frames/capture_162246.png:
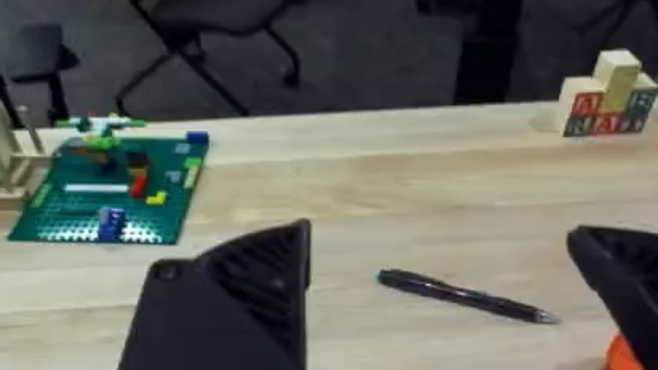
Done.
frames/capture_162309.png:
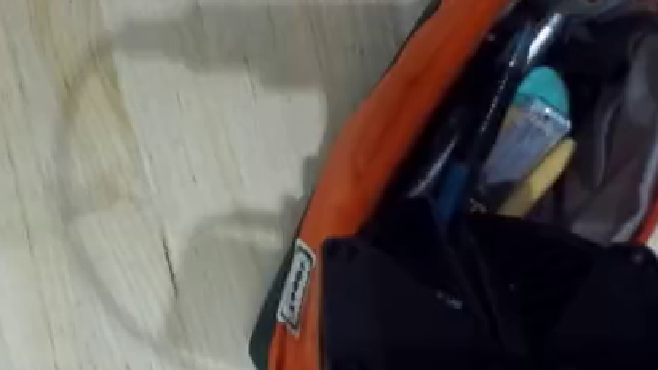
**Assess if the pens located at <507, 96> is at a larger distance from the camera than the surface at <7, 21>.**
No

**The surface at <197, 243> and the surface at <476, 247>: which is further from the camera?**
The surface at <197, 243>

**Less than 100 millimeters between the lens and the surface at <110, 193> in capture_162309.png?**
No

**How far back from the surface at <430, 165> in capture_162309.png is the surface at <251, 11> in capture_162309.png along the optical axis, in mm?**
Around 84 millimeters

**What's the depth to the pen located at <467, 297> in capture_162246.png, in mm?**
Around 476 millimeters

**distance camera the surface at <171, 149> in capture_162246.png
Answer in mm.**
Around 633 millimeters

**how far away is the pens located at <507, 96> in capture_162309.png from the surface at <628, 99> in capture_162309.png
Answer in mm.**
Around 51 millimeters

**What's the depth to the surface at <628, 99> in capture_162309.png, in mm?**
Around 210 millimeters

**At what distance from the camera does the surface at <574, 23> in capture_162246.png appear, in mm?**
Around 2841 millimeters

